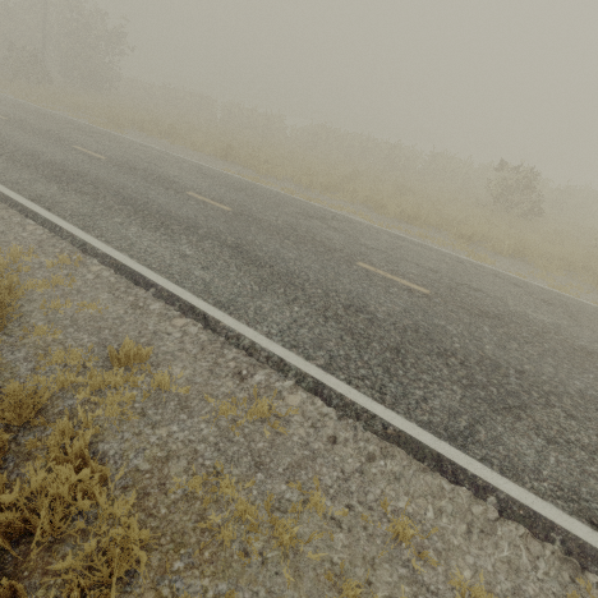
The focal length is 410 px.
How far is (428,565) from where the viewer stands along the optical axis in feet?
11.7

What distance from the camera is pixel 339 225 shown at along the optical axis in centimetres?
1073

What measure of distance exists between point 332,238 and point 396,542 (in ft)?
22.4

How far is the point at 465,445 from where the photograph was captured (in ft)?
15.2

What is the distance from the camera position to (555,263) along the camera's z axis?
12074 millimetres

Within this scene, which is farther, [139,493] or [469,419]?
[469,419]

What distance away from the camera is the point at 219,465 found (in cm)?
379

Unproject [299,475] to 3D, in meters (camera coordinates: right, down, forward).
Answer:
(-0.01, 1.63, 3.99)

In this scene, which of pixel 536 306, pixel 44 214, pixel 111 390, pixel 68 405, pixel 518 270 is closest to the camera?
pixel 68 405

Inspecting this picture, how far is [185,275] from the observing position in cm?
654

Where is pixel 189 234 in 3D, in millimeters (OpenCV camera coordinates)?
(-2193, -1305, 7944)

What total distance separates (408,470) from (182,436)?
2.26 m

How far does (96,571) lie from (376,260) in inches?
284

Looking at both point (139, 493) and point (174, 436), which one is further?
point (174, 436)

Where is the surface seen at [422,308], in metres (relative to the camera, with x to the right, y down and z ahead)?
(2.09, 0.13, 7.18)

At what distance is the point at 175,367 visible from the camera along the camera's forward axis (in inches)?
192

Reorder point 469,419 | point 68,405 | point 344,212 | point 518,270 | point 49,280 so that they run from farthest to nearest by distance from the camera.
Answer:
point 344,212, point 518,270, point 49,280, point 469,419, point 68,405

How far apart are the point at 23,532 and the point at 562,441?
5.35m

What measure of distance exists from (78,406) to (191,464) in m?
1.15

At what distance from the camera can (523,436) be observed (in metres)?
4.92

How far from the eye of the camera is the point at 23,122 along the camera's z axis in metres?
13.9

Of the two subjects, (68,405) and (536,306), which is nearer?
(68,405)

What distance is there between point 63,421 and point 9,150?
10404 mm
